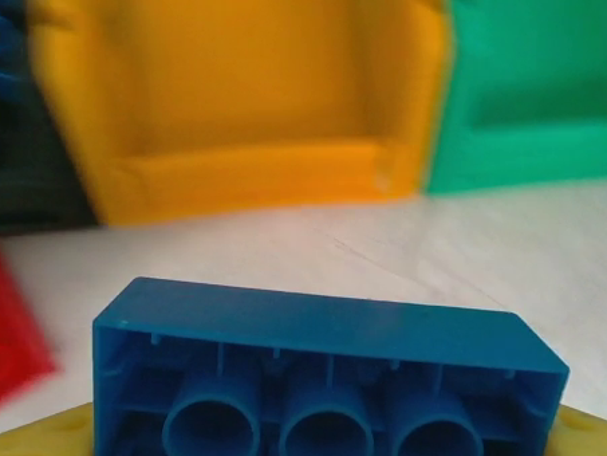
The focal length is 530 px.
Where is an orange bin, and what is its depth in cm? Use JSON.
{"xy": [232, 59], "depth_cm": 23.6}
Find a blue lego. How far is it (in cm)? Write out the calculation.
Position in the image: (264, 415)
Opposite edges: (96, 401), (546, 438)
Size in pixels = √((546 − 96)² + (438 − 401)²) = 452 px
Physical size ≈ 6.4 cm
Distance = focal length × physical size / size in pixels = 530 × 6.4 / 452 = 7.5 cm
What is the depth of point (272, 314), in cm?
7.8
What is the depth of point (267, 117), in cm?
23.6
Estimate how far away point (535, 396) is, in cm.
7.5
